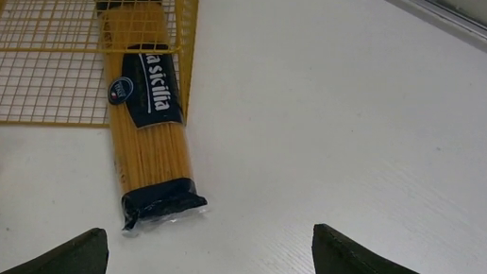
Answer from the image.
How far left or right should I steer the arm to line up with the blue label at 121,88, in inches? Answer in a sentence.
The lateral offset of the blue label at 121,88 from the gripper fingertips is 3.8 inches left.

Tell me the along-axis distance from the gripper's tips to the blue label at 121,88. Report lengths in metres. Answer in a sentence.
Only counting the approach direction, the blue label at 121,88 is forward of the fingertip plane by 0.234 metres.

